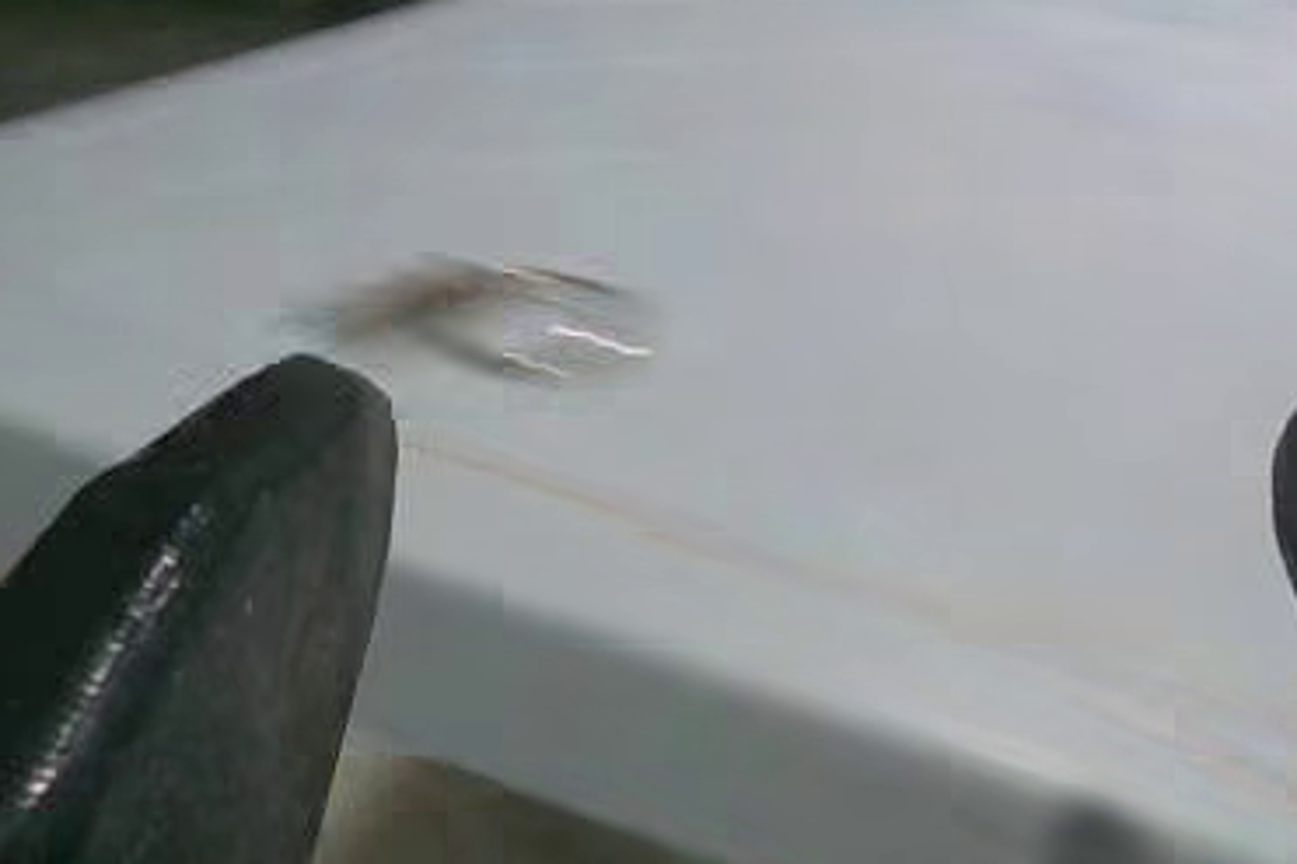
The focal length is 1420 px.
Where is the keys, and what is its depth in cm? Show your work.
Location: (487, 313)
Edges: (326, 298), (655, 339)
Apparent span = √((655 − 326)² + (339 − 298)²) = 332 px
Actual span ≈ 7.3 cm
Distance = focal length × actual span ÷ apparent span = 1420 × 7.3 ÷ 332 = 31.2 cm
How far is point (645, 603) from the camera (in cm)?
22.5
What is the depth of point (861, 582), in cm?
23.7
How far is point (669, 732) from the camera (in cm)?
21.4
